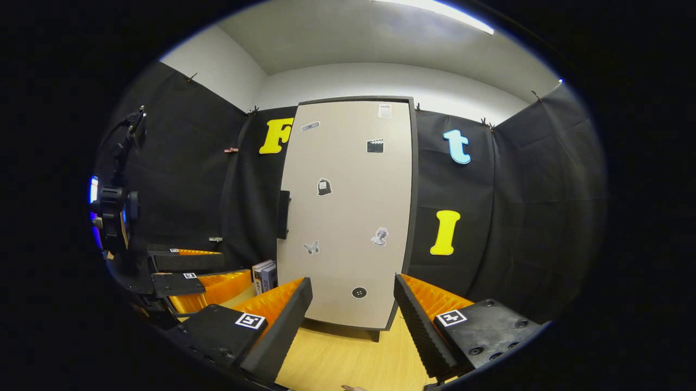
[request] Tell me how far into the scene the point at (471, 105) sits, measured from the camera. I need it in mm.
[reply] 916 millimetres
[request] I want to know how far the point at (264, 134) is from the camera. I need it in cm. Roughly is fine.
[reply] 103 centimetres
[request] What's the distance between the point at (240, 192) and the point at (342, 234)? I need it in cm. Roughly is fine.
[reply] 97 centimetres
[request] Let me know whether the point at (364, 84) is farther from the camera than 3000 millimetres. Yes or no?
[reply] no
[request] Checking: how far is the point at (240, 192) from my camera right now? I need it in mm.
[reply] 1031 millimetres
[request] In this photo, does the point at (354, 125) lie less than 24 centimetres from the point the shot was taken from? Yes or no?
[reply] no
